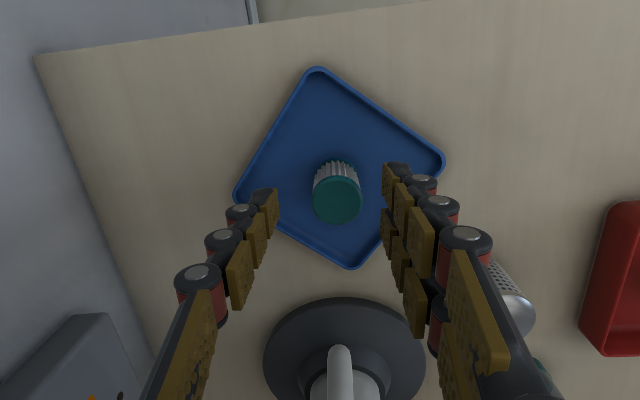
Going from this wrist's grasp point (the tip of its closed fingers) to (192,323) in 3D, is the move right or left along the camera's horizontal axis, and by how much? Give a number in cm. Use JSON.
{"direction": "left", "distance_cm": 3.8}

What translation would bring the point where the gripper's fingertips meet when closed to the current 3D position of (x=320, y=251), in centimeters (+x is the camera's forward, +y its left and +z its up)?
(8.4, 0.4, -3.0)

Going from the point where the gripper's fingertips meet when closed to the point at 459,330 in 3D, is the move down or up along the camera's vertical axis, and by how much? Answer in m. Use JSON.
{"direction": "down", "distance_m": 0.024}

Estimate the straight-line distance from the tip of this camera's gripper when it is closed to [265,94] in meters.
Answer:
0.10

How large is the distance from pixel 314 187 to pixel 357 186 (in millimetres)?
25

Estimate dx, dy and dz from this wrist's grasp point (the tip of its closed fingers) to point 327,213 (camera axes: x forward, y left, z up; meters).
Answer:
(0.029, 0.000, 0.001)

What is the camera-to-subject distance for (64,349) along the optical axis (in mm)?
195

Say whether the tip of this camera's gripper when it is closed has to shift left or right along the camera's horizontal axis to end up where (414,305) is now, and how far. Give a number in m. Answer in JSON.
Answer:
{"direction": "right", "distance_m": 0.029}

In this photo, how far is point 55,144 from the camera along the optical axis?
9.03 inches

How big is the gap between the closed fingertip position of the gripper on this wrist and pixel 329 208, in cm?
2.8

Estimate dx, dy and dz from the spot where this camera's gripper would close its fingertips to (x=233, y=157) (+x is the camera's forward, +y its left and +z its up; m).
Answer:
(0.069, 0.065, 0.039)

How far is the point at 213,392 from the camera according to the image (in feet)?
1.08

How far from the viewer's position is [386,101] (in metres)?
0.22

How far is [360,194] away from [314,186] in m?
0.03

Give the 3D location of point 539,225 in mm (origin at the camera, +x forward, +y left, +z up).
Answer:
(251, -163, -19)

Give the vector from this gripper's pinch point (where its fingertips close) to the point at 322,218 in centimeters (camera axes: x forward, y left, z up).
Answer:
(3.0, 0.3, -0.2)

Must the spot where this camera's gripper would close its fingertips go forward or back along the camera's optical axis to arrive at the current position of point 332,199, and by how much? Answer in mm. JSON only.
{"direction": "forward", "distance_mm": 25}

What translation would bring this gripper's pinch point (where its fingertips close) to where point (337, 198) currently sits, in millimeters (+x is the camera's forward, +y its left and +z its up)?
(25, -5, 10)

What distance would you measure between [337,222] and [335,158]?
49 mm

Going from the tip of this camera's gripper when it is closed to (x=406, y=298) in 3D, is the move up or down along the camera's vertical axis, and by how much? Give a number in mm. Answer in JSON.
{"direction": "down", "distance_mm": 30}
